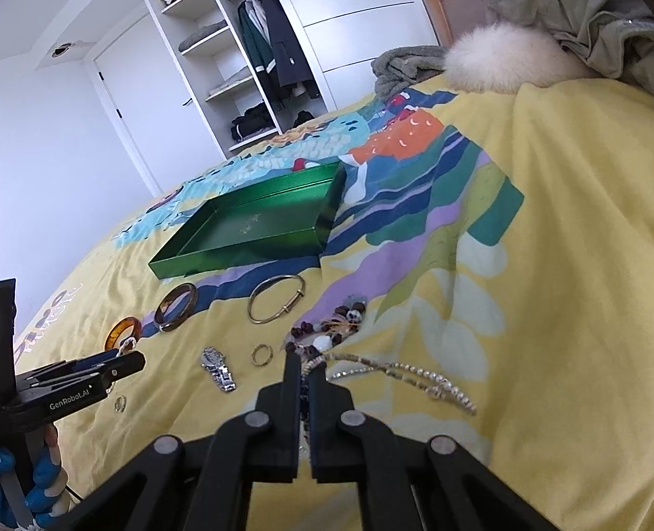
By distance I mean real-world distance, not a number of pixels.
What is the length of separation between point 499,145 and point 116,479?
1.101 ft

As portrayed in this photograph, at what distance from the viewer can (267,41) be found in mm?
1347

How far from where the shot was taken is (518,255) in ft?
0.549

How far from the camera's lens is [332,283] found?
0.919ft

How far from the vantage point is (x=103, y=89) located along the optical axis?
175.1cm

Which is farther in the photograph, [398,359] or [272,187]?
[272,187]

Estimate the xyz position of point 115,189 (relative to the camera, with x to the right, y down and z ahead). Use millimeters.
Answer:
(-1824, -703, 2021)

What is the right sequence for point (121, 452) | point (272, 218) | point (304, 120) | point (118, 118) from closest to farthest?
point (121, 452) → point (272, 218) → point (304, 120) → point (118, 118)

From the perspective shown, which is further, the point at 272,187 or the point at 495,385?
the point at 272,187

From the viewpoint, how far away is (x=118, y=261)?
2.028ft

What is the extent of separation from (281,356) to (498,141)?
0.287 m

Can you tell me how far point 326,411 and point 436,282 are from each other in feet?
0.537

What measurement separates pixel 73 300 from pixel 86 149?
2051 mm

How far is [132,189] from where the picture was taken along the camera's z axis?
2219mm

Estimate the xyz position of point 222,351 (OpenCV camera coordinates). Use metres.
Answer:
(-0.103, 0.084, 0.266)

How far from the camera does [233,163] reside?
0.999 m

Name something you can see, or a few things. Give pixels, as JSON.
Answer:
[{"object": "chain necklace", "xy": [404, 373]}]

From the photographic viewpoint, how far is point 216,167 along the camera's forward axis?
3.701 feet
